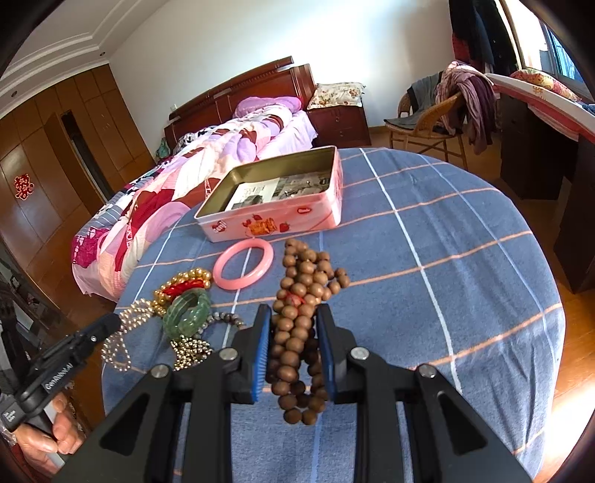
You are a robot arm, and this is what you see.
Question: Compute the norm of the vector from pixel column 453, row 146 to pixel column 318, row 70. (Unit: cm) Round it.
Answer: 153 cm

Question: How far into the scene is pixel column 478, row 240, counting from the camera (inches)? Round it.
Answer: 7 in

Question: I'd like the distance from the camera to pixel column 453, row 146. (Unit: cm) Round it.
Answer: 114 cm

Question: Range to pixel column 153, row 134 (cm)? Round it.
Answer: 264 cm

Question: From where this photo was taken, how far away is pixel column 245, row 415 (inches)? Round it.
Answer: 5 in

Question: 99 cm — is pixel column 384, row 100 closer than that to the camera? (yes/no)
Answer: no

